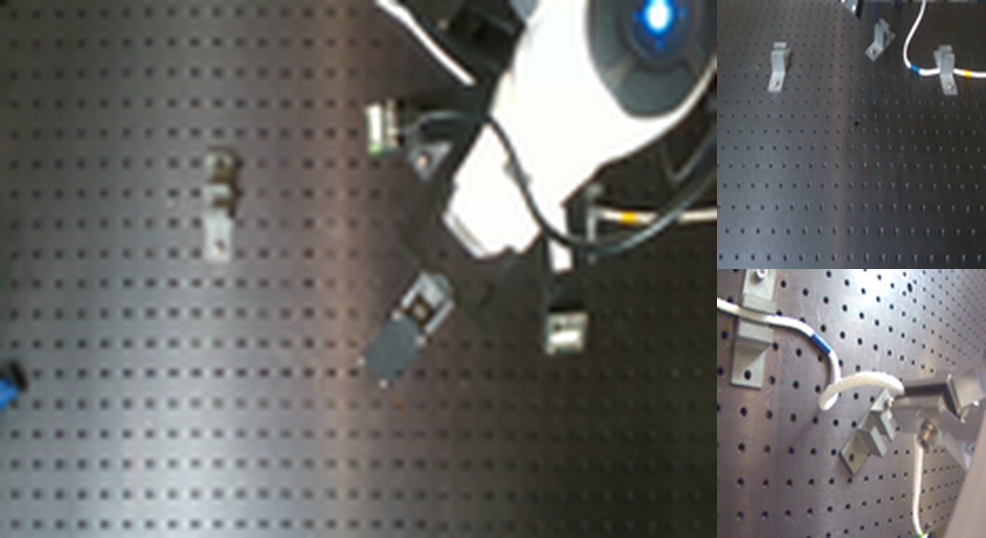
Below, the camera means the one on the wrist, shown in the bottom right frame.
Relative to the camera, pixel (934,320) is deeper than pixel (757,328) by 6.9 inches.
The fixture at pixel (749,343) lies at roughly 6.8 inches from the camera.
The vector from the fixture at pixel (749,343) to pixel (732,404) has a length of 1.7 inches.
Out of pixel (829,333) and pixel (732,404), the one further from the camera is pixel (829,333).
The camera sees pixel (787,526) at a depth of 8.0 inches.
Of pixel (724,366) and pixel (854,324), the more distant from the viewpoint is pixel (854,324).
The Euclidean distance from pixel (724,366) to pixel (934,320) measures 12.4 inches.
